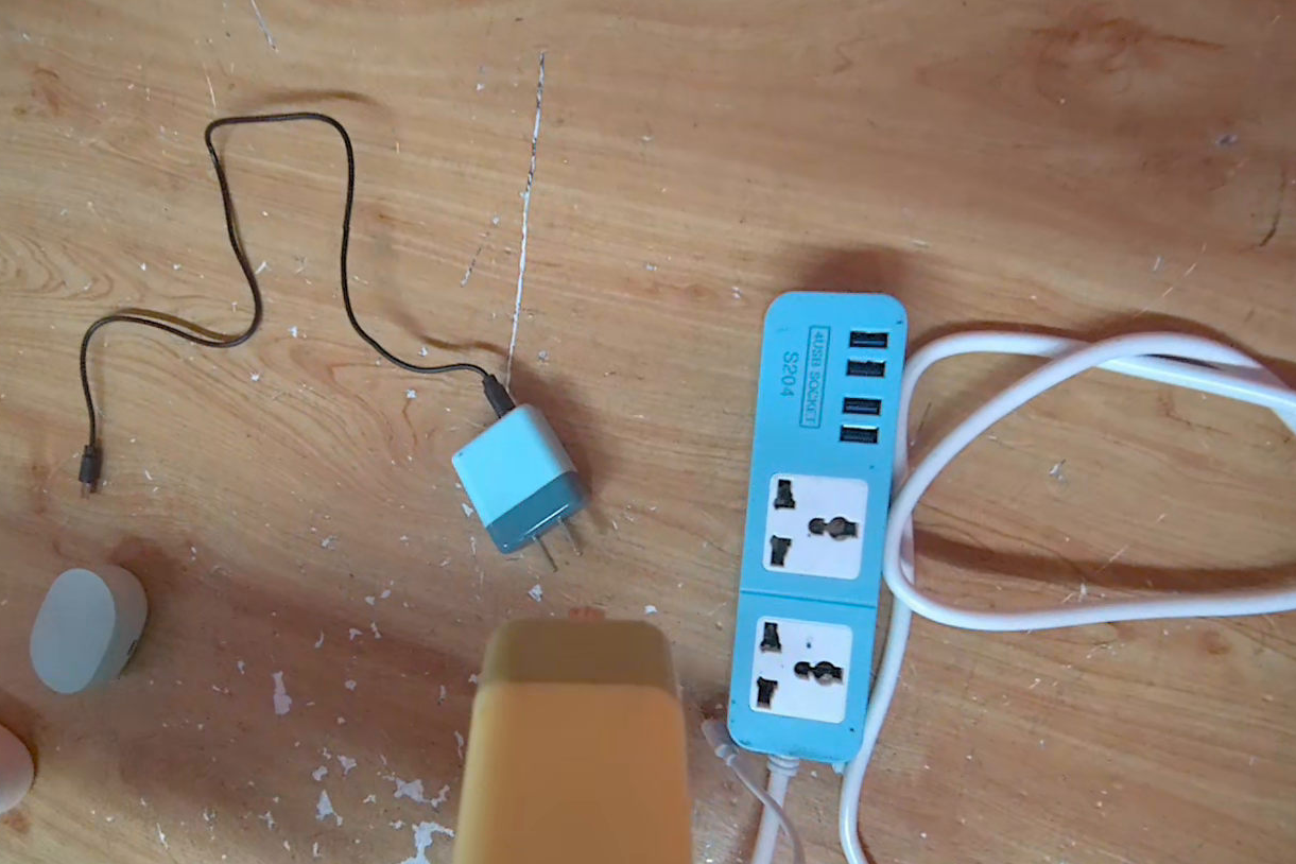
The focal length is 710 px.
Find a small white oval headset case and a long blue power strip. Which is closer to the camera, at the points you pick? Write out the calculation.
Small white oval headset case: pixel (86, 627), depth ~ 34.0 cm
Long blue power strip: pixel (817, 519), depth ~ 26.0 cm
Depths: 26.0 < 34.0
Closer: long blue power strip
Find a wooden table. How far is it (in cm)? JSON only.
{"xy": [1012, 79], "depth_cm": 26.8}
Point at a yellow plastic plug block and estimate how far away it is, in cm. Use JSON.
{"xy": [570, 775], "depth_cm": 8.0}
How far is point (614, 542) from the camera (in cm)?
30.8
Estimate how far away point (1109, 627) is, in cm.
26.9
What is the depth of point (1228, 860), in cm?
26.4
